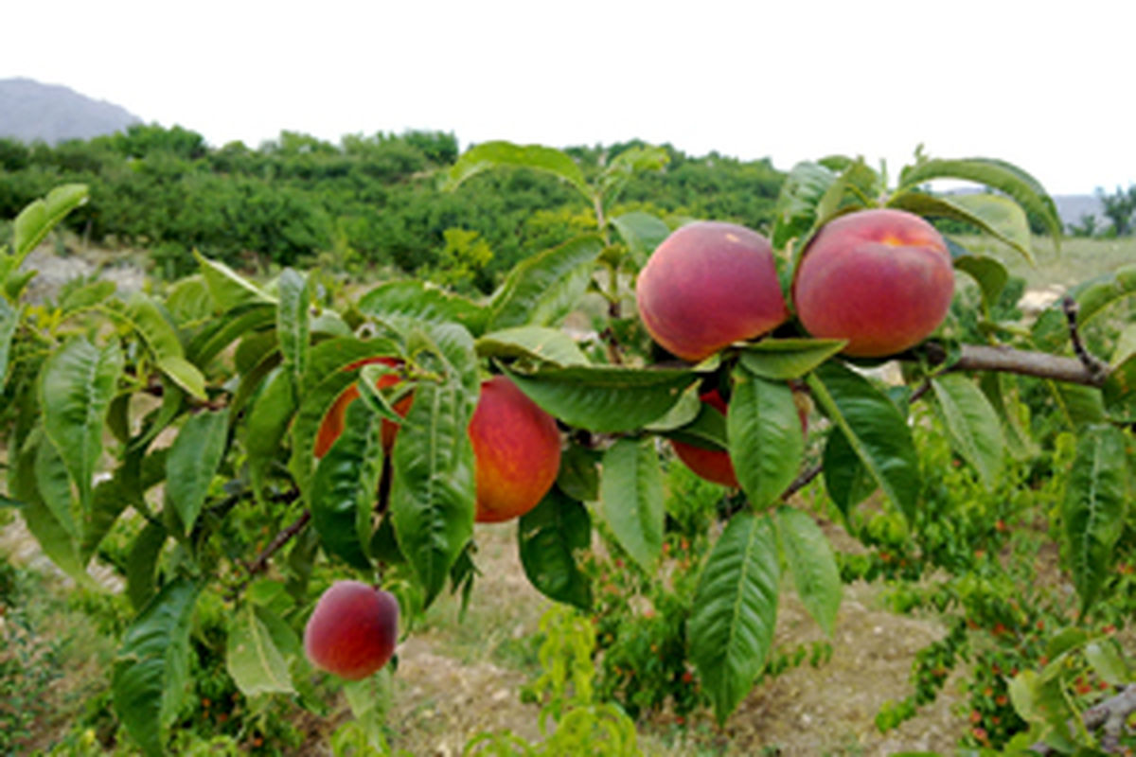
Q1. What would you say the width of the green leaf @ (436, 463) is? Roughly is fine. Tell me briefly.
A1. 3 cm or so.

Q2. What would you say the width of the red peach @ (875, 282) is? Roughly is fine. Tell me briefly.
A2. 7 cm or so.

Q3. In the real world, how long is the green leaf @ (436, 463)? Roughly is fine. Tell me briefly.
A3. Around 11 cm long.

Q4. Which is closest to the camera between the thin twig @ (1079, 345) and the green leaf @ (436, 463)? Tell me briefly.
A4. That's the green leaf.

